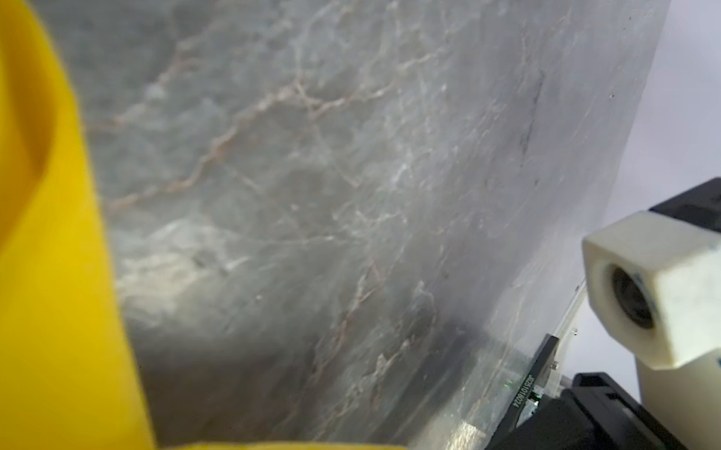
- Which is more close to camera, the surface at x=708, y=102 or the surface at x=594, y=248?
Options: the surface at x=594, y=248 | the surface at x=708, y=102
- the surface at x=594, y=248
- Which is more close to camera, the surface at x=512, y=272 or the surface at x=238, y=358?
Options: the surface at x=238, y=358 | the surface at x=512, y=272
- the surface at x=238, y=358
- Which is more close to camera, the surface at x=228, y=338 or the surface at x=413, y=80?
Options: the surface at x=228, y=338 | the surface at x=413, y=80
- the surface at x=228, y=338
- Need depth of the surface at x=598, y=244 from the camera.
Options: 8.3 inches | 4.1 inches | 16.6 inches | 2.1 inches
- 4.1 inches
